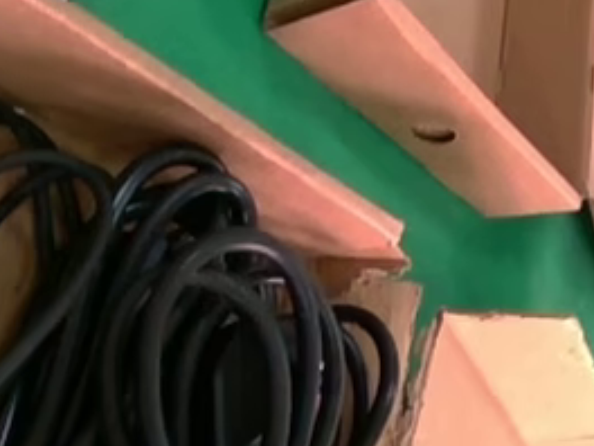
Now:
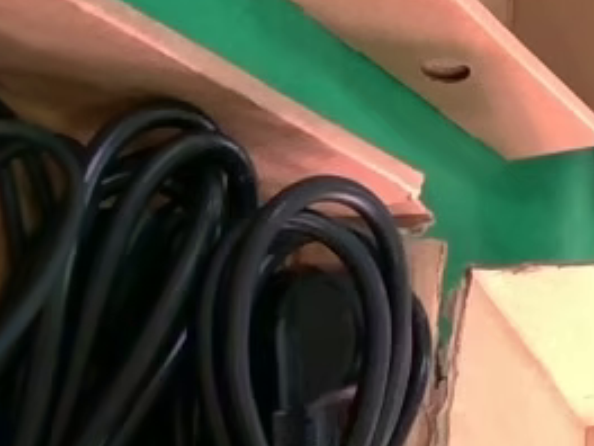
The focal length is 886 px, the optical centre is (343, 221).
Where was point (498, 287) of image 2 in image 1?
[466, 331]
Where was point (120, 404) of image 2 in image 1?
[127, 397]
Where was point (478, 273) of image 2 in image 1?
[448, 316]
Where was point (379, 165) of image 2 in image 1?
[363, 213]
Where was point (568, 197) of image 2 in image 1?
[540, 255]
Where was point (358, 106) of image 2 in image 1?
[353, 159]
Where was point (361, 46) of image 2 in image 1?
[359, 106]
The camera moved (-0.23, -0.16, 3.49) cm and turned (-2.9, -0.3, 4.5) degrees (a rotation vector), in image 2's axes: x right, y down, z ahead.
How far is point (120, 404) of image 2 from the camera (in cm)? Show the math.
In image 1: (127, 397)
Lens distortion: small
With the camera's turn undone = (127, 397) rotated by (2.9, 0.3, -4.5) degrees = (146, 367)
Disparity in y = 367 − 404 = -37 px
Pixels from centre = 367 − 221 = 146 px
Depth = (focal length × move down − pixels from centre × move ahead) ÷ disparity = (886 × (-0.16) − 146 × 3.49) ÷ (-37) = (-141.76 − 509.54) ÷ (-37) = -651.3 ÷ (-37) = 17.6 cm
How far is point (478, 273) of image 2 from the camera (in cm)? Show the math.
In image 1: (448, 316)
Lens distortion: small
With the camera's turn undone = (448, 316) rotated by (2.9, 0.3, -4.5) degrees = (458, 262)
Disparity in x = 458 − 478 = -20 px
Pixels from centre = 458 − 343 = 115 px
Depth = (focal length × move right − pixels from centre × move ahead) ÷ disparity = (886 × (-0.23) − 115 × 3.49) ÷ (-20) = (-203.78 − 401.35) ÷ (-20) = -605.13 ÷ (-20) = 30.3 cm
